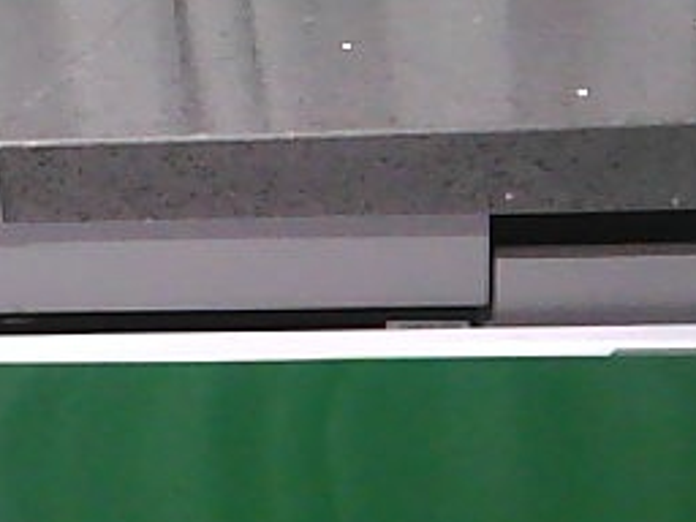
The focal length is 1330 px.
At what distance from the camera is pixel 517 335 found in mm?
600

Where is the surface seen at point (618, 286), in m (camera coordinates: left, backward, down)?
(-0.120, -0.604, 0.012)

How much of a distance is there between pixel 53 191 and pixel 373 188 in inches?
5.62

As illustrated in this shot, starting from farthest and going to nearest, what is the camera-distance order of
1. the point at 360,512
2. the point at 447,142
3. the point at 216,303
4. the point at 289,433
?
the point at 216,303, the point at 447,142, the point at 289,433, the point at 360,512

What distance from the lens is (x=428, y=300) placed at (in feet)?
2.02

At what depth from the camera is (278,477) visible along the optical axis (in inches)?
14.54

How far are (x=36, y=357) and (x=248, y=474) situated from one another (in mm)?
263

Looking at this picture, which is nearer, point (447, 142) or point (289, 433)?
point (289, 433)

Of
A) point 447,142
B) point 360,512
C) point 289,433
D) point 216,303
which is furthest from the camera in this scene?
point 216,303

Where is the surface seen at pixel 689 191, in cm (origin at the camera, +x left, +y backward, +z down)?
(-14.3, -57.5, -2.8)

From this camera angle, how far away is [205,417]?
40.3 centimetres

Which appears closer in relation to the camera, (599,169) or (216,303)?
(599,169)

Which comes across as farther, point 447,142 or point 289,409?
point 447,142

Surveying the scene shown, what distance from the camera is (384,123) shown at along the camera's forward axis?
0.59m

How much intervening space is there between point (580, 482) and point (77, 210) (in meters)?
0.31

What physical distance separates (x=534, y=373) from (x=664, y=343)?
185mm

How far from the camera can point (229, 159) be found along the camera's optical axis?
1.908 feet

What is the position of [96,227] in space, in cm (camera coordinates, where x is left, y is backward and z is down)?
(11.5, -60.6, -1.6)

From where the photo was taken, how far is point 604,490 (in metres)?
0.35

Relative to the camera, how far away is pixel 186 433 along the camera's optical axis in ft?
1.29

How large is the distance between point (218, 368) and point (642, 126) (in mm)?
230

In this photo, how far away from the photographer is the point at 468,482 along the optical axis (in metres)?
0.36

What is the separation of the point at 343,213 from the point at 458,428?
21.5 centimetres
